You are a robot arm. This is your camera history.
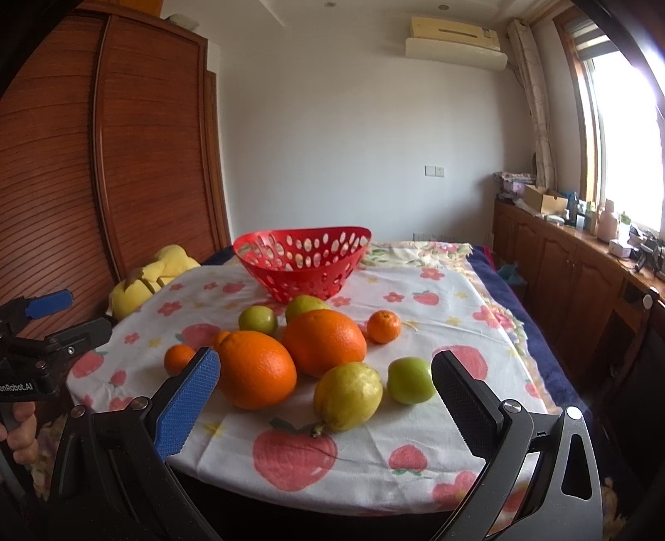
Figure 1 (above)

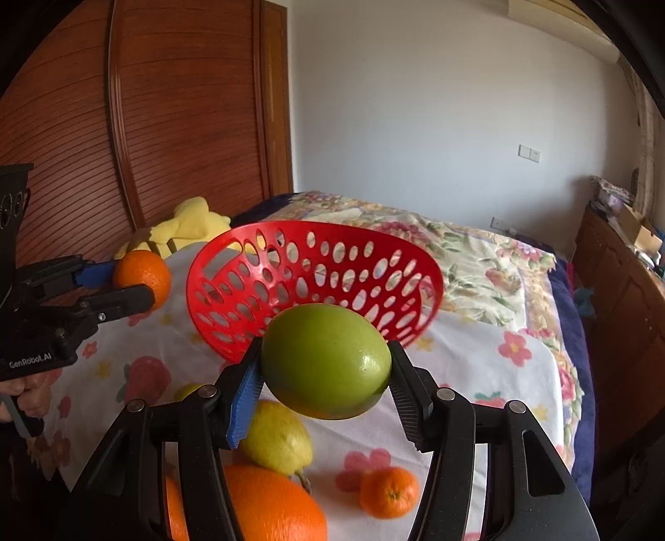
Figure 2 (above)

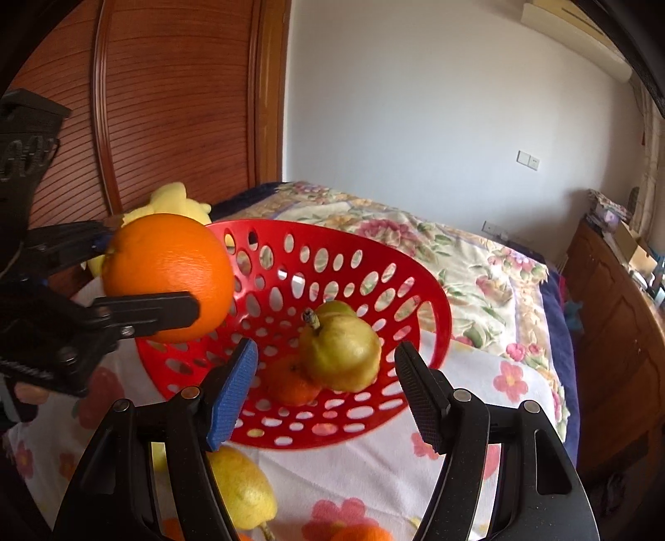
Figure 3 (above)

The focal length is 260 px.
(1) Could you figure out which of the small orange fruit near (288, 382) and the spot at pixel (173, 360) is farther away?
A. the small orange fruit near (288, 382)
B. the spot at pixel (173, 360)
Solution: A.
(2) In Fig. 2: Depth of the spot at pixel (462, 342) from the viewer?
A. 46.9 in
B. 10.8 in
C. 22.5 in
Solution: B.
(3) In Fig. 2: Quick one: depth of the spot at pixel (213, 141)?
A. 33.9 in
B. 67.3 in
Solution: A.
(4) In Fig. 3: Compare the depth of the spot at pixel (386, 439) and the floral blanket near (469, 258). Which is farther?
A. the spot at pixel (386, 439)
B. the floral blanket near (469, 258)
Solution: B.
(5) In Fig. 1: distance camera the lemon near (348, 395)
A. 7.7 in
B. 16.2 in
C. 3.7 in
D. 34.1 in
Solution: A.
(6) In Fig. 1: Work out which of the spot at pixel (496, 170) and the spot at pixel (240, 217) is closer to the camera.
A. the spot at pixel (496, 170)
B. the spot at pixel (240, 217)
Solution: A.
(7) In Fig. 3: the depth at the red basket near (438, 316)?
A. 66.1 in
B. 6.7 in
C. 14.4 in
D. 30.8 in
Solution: B.
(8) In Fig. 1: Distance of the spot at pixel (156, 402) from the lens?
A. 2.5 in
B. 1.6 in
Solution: A.
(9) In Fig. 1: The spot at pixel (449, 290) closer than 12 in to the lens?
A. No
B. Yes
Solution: A.
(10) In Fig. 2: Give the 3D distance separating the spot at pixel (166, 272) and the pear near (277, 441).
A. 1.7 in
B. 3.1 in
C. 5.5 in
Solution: C.
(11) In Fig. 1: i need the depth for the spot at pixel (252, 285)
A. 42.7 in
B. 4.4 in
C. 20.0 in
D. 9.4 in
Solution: C.
